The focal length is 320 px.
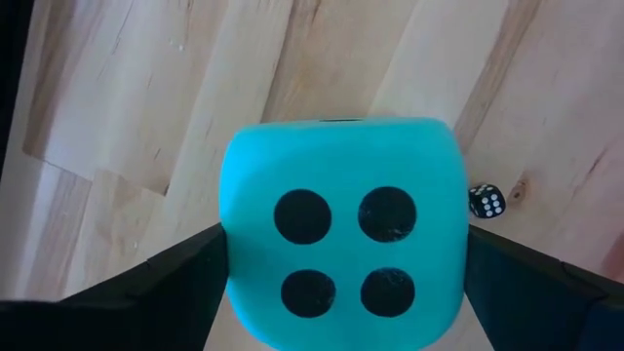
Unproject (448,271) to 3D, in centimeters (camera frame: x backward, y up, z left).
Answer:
(-9.5, -2.8, -4.0)

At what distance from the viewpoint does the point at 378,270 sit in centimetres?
9.5

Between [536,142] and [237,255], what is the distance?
0.159 meters

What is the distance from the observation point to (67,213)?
18.8 cm

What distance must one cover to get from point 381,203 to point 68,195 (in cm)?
19.1

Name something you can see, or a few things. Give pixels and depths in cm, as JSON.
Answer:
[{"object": "teal die", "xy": [343, 234], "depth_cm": 9.5}, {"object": "tiny black die", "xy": [487, 201], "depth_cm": 15.7}]

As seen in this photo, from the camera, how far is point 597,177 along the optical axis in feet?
0.537

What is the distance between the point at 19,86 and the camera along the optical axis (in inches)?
6.85

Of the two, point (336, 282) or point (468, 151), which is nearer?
point (336, 282)

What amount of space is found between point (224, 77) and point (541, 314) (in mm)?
161

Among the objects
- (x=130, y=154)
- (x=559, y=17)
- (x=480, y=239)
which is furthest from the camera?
(x=130, y=154)

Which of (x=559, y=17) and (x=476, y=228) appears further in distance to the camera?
(x=559, y=17)

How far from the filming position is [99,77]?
17.0 centimetres

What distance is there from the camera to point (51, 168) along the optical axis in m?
0.183

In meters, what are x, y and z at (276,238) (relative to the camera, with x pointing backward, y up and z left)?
(-0.096, -0.018, 0.012)

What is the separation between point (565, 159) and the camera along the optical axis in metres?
0.163

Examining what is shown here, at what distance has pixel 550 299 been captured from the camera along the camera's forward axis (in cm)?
6.6

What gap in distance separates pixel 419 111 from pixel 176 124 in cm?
13.0
